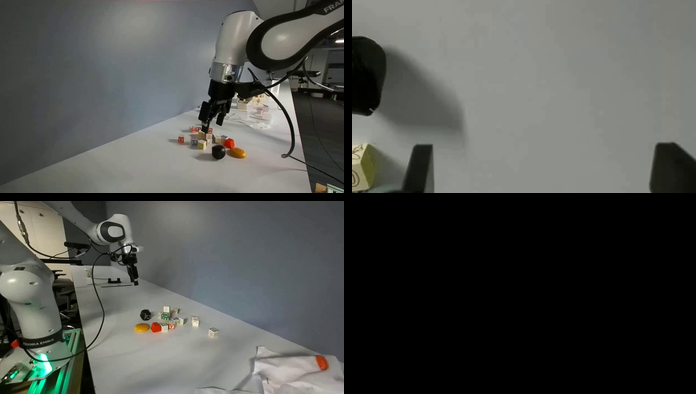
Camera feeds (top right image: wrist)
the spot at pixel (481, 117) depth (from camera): 35.3 centimetres
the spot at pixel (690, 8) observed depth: 33.1 centimetres
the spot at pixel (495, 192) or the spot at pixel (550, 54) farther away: The spot at pixel (495, 192)
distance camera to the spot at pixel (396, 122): 34.4 centimetres
